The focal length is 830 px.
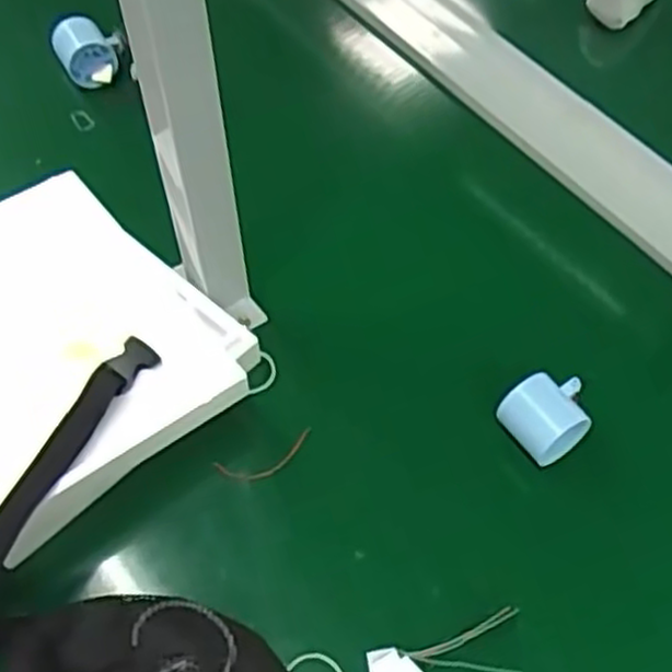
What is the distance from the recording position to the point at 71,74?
3.070ft

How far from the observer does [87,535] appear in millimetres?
658

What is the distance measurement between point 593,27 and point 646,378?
0.586 m

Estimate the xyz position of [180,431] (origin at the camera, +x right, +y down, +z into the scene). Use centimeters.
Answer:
(-11.4, 7.0, 61.5)

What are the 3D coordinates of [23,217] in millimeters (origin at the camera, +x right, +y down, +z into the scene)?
(-253, -96, 695)

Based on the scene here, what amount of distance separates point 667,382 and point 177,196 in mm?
951

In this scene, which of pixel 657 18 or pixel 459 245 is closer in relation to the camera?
pixel 657 18

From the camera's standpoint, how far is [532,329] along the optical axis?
1.455 meters

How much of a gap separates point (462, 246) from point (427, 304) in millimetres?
120

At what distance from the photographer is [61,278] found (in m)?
0.659

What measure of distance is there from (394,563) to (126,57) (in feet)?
2.018

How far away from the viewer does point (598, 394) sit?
142.7 centimetres

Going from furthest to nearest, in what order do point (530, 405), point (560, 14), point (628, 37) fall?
1. point (560, 14)
2. point (628, 37)
3. point (530, 405)

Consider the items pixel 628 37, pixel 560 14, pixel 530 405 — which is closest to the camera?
pixel 530 405

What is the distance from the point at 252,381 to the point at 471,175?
2.761ft

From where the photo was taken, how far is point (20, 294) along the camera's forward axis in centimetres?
65.5

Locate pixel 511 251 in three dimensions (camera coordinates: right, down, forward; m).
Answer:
(0.309, -0.149, 1.455)

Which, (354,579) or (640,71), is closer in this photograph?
(354,579)

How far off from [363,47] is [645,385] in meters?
0.743

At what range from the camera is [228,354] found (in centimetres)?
66.6

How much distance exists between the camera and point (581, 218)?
1420mm

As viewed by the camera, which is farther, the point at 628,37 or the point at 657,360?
the point at 657,360

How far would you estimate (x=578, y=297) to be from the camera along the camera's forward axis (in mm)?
1446
